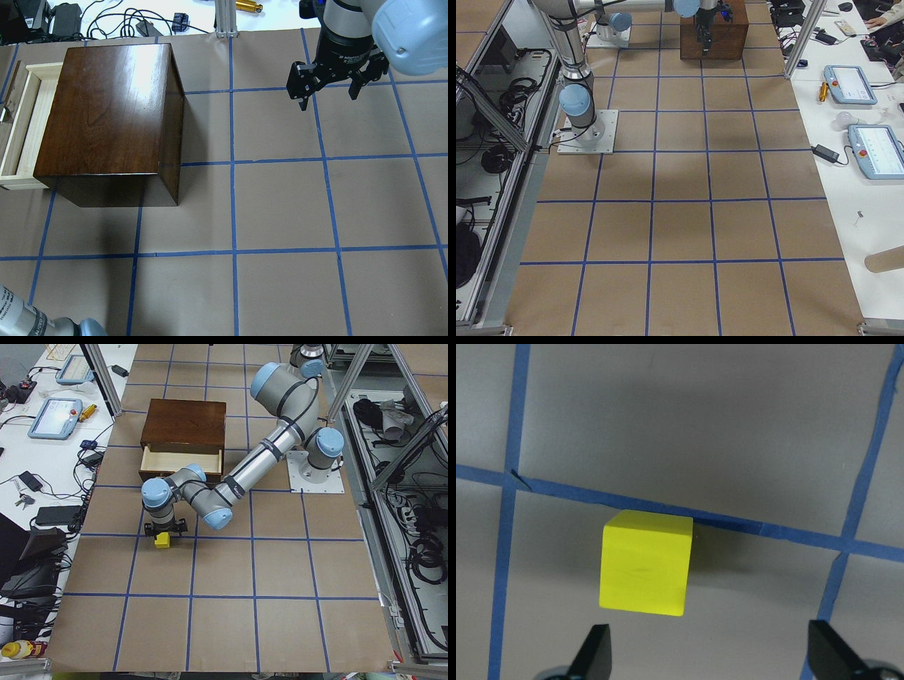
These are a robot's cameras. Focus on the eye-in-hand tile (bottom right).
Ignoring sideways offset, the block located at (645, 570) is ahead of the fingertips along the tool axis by 26 millimeters.
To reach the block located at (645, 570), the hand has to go left.
